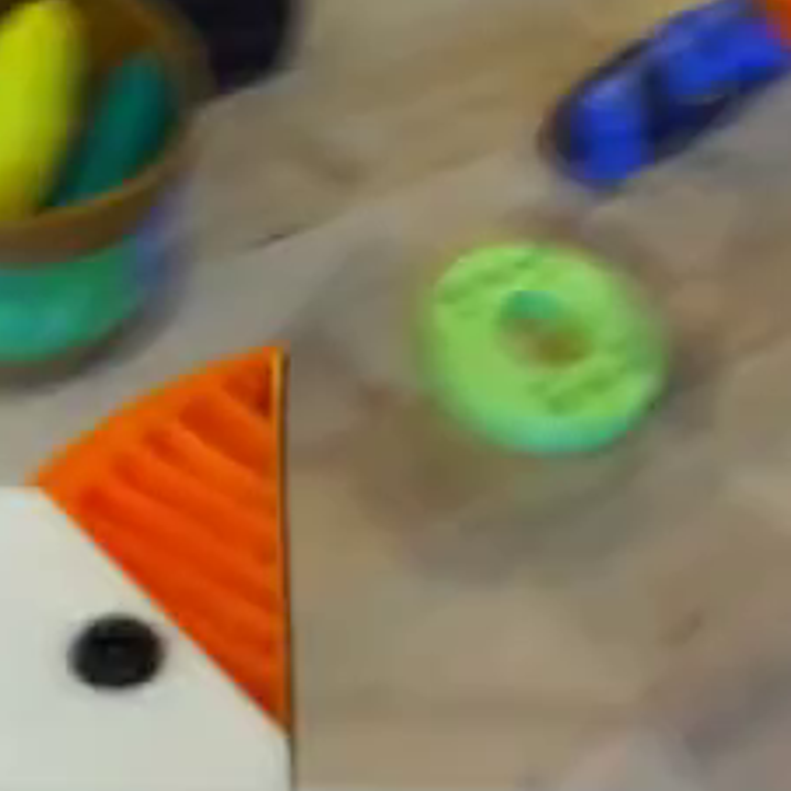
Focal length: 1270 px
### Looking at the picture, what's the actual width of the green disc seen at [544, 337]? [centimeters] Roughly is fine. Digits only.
9

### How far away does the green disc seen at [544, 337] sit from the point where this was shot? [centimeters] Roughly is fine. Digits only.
49

